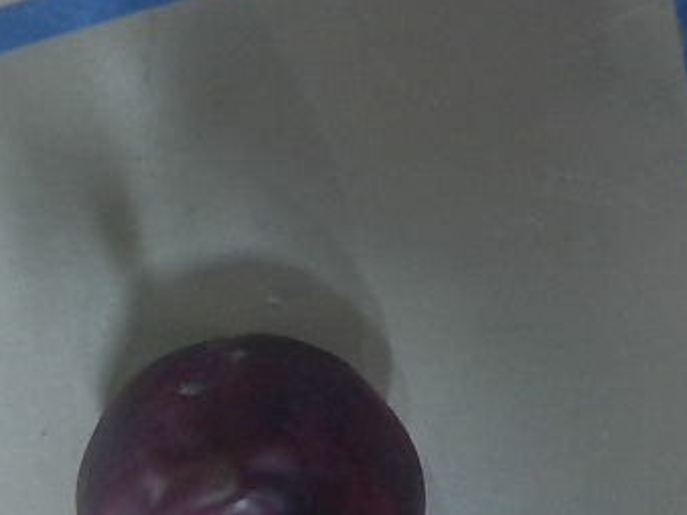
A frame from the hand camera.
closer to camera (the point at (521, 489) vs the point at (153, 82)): the point at (153, 82)
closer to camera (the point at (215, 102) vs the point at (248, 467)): the point at (248, 467)
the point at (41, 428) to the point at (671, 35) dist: 180 millimeters
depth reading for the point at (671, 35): 225 millimeters
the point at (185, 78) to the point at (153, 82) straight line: 8 millimeters
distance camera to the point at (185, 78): 213 millimeters
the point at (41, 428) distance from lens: 232 millimeters
